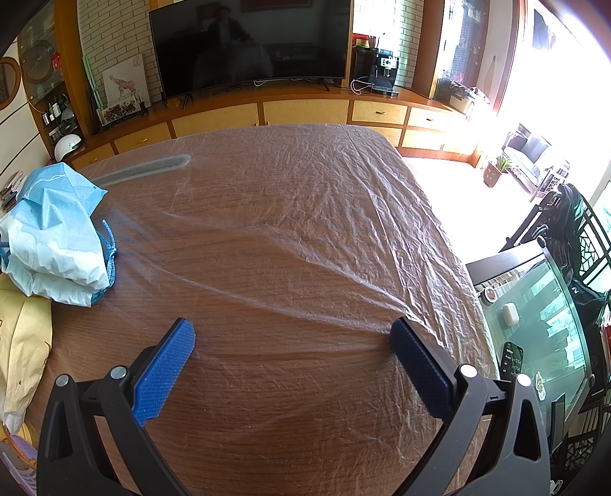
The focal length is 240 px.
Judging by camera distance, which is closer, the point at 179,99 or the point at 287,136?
the point at 287,136

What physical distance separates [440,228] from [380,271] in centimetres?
7.1

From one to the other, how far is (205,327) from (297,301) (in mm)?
51

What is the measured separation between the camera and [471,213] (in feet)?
4.71

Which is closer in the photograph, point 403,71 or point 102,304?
point 102,304

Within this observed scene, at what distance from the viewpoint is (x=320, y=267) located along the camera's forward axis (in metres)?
0.14

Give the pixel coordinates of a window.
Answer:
[555,76]

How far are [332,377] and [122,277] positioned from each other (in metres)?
0.15

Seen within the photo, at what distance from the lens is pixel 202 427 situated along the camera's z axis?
80 millimetres

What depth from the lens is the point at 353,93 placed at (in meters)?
1.33

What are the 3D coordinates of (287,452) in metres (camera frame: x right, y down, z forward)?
(-0.007, 0.091, 0.076)

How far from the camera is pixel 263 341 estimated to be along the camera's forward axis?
0.11m

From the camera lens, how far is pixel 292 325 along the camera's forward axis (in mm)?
116

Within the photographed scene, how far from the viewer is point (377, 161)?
21.2 cm

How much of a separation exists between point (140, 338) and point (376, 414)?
0.13 meters

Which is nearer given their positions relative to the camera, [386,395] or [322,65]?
[386,395]

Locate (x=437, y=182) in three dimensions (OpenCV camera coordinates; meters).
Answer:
(1.039, -0.527, 1.610)

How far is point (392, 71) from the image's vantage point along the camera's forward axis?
129.9cm
